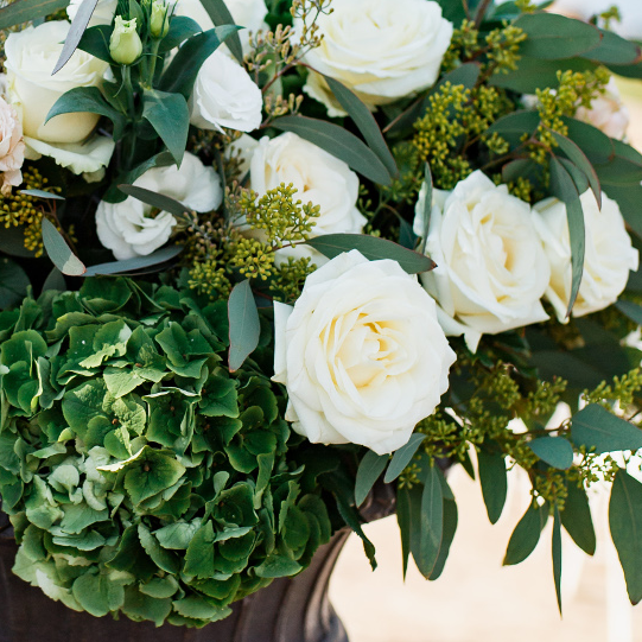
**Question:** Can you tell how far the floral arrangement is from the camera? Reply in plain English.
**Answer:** It's about 44.6 inches away.

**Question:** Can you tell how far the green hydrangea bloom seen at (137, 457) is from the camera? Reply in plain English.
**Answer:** It's about 39.6 inches away.

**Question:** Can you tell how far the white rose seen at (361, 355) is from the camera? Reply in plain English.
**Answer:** It's about 39.8 inches away.

